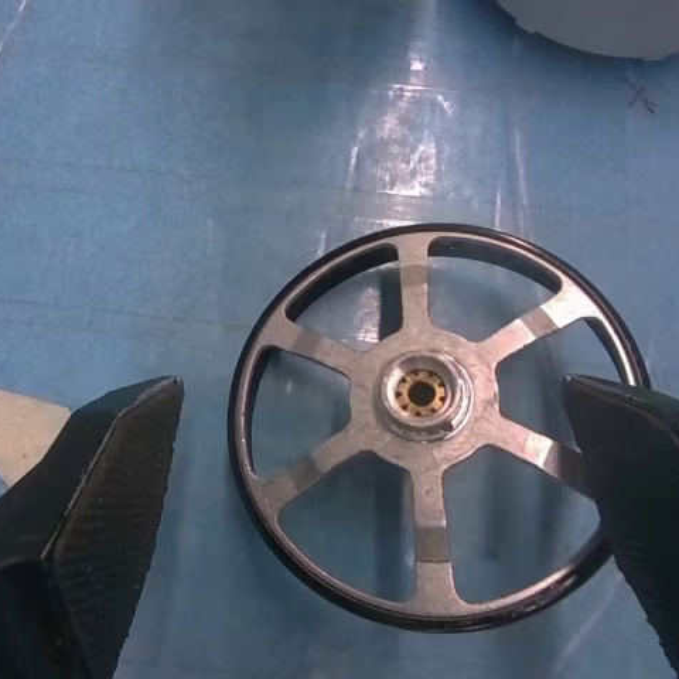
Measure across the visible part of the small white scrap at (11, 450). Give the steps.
Actual span ≈ 2.2 cm
Edge pixels: (3, 481), (26, 397)
Apparent span = √((26 - 3)² + (481 - 397)²) = 87 px
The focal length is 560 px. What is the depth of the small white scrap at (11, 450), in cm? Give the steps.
Distance = focal length · actual span / apparent span = 560 · 2.2 / 87 = 14.2 cm
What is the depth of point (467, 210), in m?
0.151
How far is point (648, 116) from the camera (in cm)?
15.7
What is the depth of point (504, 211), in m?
0.151
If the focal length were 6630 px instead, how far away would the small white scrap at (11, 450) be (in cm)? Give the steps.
Distance = focal length · actual span / apparent span = 6630 · 2.2 / 87 = 167.7 cm
